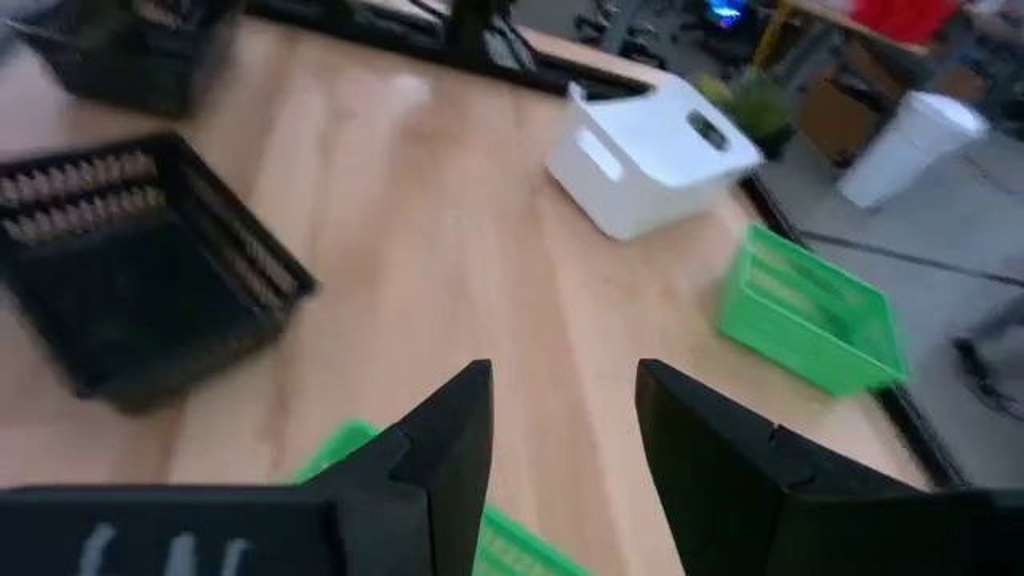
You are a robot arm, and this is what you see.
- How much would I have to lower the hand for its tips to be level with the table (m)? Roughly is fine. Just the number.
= 0.19
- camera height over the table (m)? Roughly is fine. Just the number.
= 0.28
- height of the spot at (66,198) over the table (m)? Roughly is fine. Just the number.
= 0.03
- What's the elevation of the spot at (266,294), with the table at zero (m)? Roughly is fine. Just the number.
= 0.02
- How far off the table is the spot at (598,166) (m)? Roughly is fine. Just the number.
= 0.05
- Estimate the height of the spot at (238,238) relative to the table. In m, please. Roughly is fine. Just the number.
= 0.03
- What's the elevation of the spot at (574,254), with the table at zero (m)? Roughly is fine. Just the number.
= 0.00
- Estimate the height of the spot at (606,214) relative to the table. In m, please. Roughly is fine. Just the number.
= 0.02
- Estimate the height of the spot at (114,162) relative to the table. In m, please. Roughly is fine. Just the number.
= 0.04
